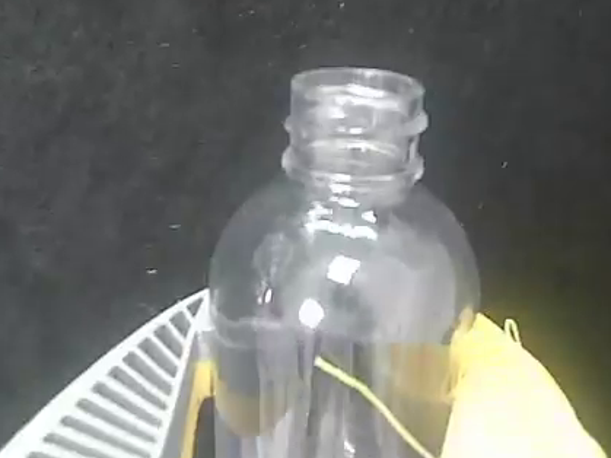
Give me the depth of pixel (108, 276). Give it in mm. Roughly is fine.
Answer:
173
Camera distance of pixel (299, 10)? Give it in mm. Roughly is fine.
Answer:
168
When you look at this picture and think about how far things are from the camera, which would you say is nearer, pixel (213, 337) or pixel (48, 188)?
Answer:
pixel (213, 337)
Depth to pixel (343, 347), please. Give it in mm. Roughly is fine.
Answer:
101
